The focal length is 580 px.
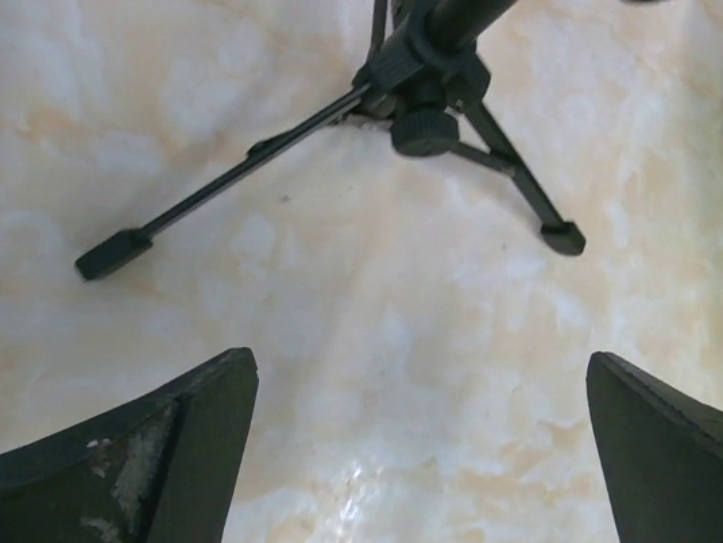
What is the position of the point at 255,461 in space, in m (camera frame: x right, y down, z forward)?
(-0.037, 0.066, 0.206)

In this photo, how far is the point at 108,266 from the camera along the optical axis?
0.184 metres

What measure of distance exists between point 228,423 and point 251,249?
93 millimetres

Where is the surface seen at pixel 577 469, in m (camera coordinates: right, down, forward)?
(0.099, 0.090, 0.255)

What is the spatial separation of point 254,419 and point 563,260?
156 millimetres

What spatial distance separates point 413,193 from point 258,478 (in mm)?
125

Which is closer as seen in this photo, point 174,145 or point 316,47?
point 174,145

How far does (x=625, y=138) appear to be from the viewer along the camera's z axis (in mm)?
293

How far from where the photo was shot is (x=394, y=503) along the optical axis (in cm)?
22.2

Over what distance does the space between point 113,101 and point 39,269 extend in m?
0.061

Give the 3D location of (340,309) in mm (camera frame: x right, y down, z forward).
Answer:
(-8, 15, 224)

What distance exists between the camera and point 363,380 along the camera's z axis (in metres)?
0.224

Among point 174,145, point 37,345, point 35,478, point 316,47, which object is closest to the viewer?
point 35,478

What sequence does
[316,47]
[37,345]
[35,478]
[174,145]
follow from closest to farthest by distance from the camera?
1. [35,478]
2. [37,345]
3. [174,145]
4. [316,47]

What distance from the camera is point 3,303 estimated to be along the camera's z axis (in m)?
0.186

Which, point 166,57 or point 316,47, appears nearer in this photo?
point 166,57

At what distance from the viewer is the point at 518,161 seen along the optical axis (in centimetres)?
21.4

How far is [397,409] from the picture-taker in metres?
0.227

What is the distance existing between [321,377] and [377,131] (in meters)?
0.101

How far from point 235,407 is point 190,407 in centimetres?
2.7

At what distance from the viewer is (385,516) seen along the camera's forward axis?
0.220 meters

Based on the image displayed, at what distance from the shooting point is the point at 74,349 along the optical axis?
0.191m
